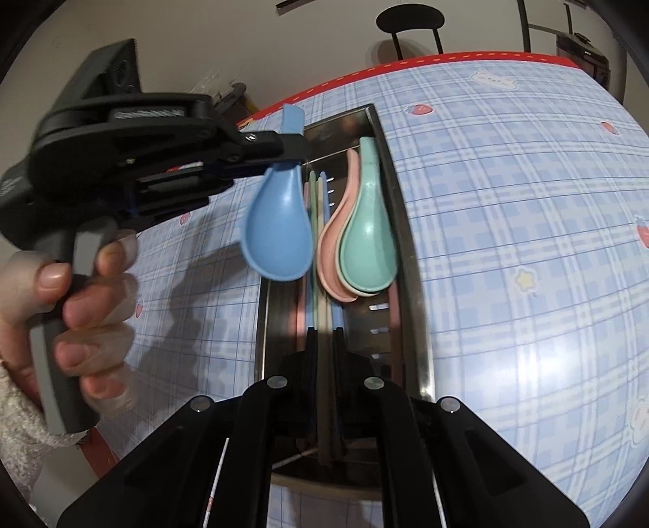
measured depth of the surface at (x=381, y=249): 15.6 centimeters
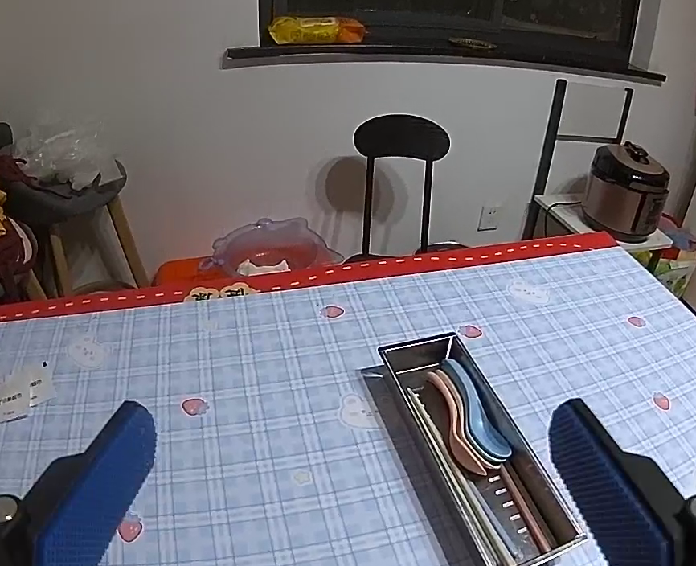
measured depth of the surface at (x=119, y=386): 52.5 centimeters
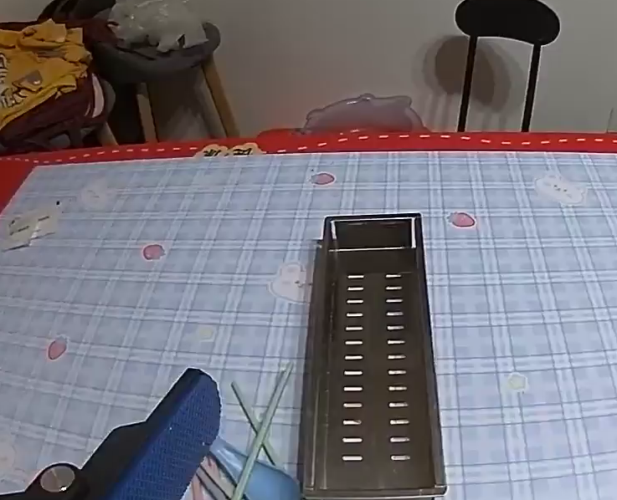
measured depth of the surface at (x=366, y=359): 44.1 centimeters
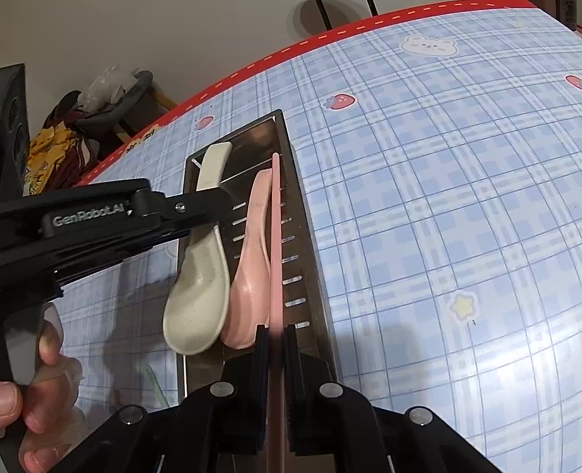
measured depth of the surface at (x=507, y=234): 14.7 centimeters
